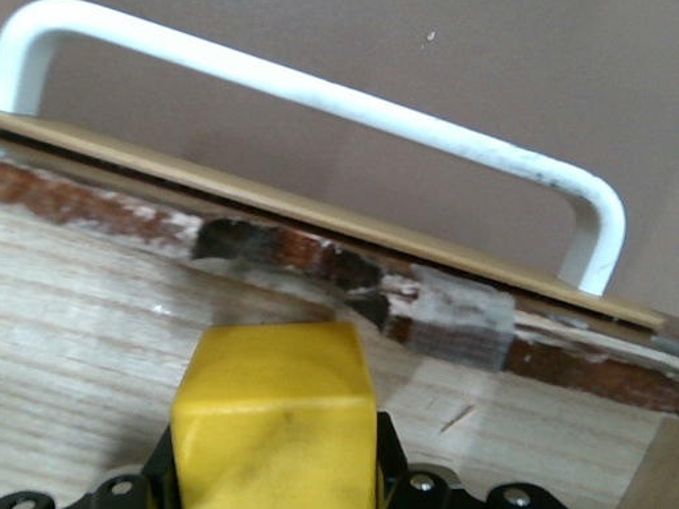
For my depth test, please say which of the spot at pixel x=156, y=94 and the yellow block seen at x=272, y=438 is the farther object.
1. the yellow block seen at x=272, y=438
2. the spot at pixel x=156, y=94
2
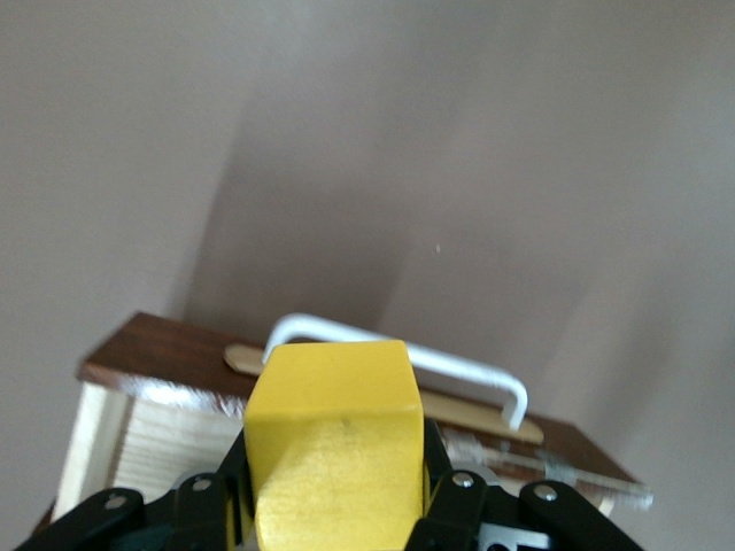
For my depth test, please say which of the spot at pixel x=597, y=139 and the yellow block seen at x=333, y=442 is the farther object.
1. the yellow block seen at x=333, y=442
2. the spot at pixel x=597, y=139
2
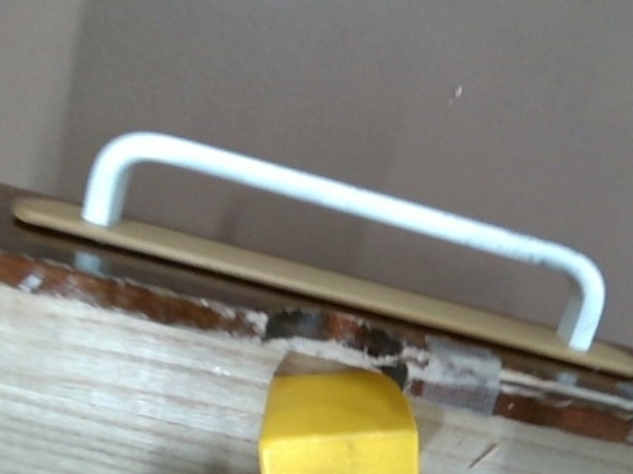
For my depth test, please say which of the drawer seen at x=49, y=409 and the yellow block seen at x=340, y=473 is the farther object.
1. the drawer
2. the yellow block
1
